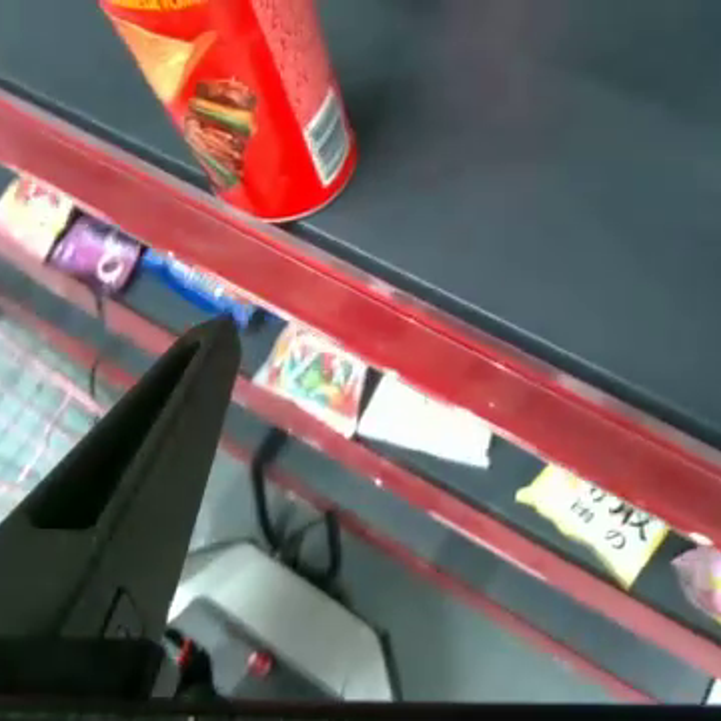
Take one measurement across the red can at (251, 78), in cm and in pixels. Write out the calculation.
Real span ≈ 5.9 cm
Edge pixels: (177, 124), (320, 36)
Apparent span = √((320 - 177)² + (124 - 36)²) = 168 px
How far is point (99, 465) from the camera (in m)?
0.09
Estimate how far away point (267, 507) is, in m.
1.07
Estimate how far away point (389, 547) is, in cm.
102.0
